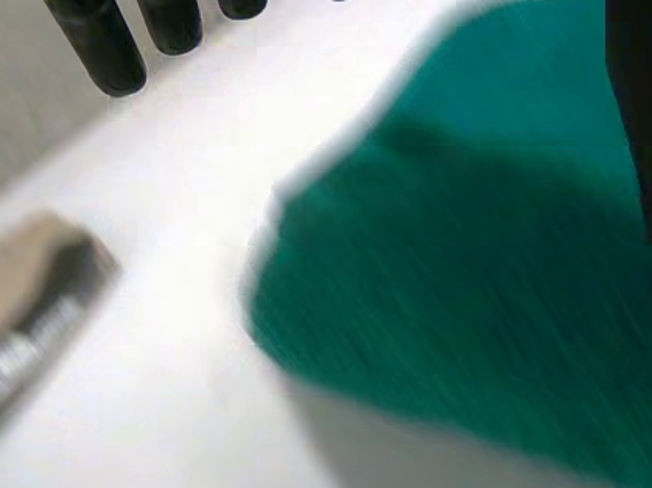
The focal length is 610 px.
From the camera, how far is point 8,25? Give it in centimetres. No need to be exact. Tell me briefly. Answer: 61 centimeters from the camera.
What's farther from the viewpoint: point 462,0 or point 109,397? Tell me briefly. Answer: point 462,0
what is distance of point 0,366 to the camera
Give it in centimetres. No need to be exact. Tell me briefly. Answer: 32 centimeters from the camera.
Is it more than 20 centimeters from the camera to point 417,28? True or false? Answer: True.
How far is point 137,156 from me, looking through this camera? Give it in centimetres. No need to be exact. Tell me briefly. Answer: 49 centimeters or so.
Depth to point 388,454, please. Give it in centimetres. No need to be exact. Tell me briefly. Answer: 18 centimeters.
